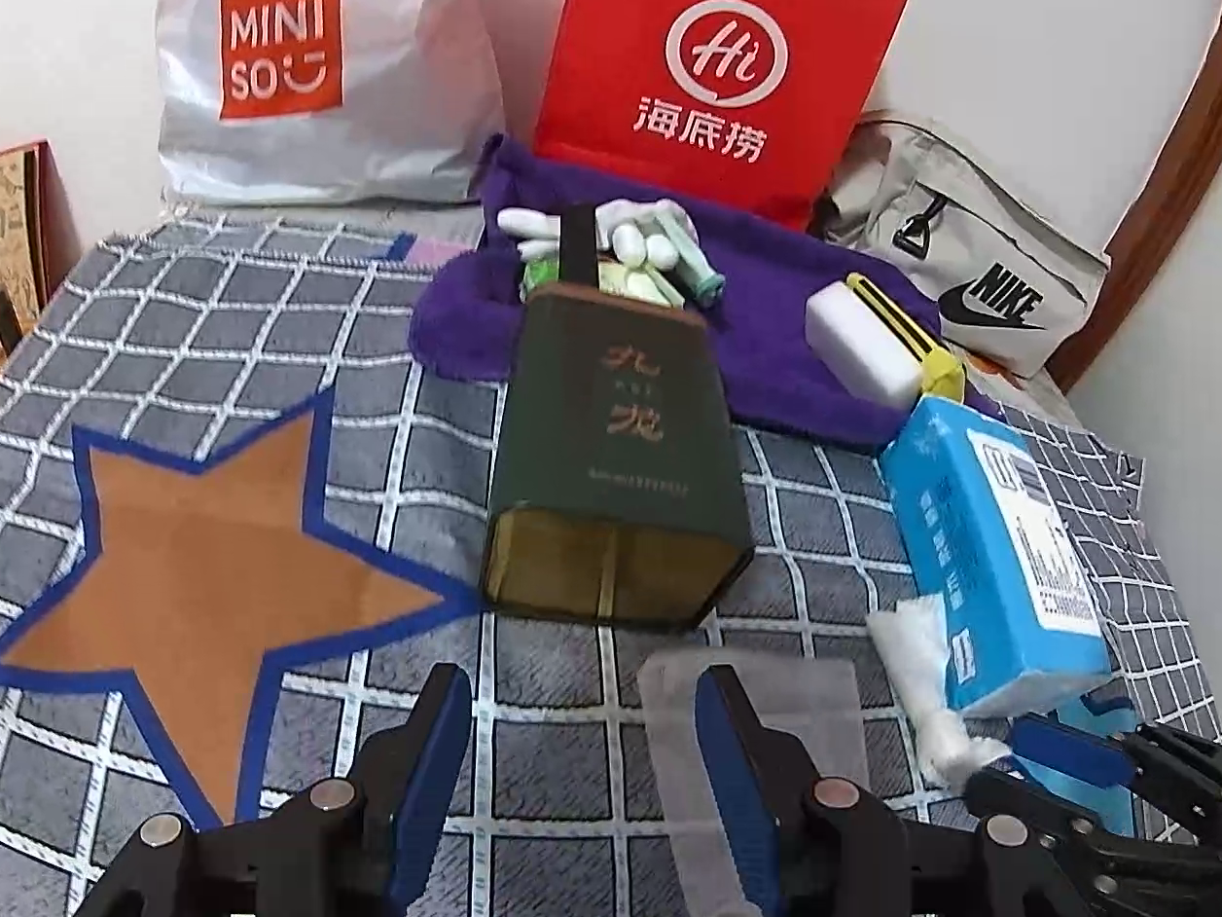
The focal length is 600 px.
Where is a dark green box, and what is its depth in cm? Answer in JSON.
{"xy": [613, 457], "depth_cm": 17.7}
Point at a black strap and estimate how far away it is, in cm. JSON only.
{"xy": [579, 251], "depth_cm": 30.4}
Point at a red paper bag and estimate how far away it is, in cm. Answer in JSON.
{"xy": [718, 48], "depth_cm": 30.0}
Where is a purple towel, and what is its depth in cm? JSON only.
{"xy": [787, 338], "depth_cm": 36.2}
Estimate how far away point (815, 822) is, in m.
0.07
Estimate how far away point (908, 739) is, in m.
0.21
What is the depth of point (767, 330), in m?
0.36
